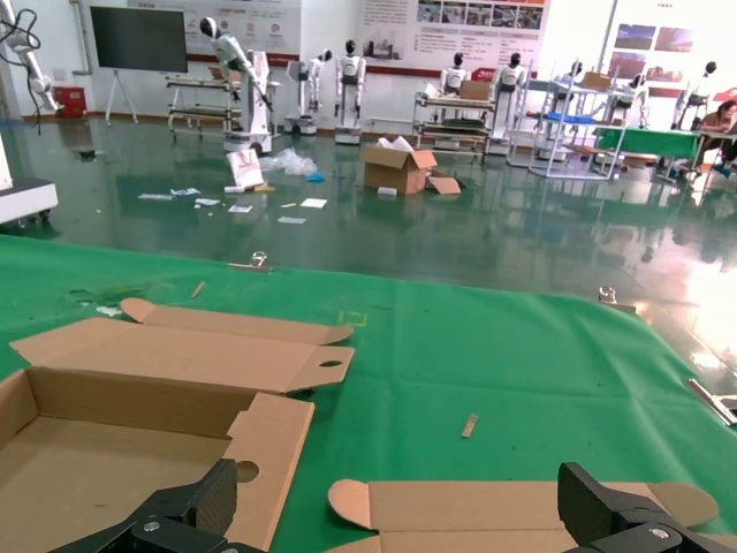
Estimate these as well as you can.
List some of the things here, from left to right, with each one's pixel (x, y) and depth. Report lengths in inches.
white humanoid robot: [20, 198], 99.6 in
flattened cardboard piece: [62, 480], 13.8 in
red box: [73, 100], 219.2 in
flattened cardboard piece: [93, 345], 18.4 in
open cardboard box: [107, 415], 16.1 in
black display screen: [126, 38], 210.6 in
flattened cardboard piece: [145, 312], 23.5 in
white humanoid robot: [255, 133], 192.2 in
metal binder clip: [258, 262], 31.5 in
clear plastic bag: [288, 160], 185.7 in
white humanoid robot: [304, 75], 223.3 in
white humanoid robot: [350, 68], 217.4 in
open cardboard box: [404, 172], 156.8 in
open cardboard box: [408, 516], 13.5 in
flattened cardboard piece: [443, 186], 167.4 in
white humanoid robot: [507, 81], 199.3 in
white humanoid robot: [637, 90], 185.1 in
white humanoid robot: [698, 93], 188.5 in

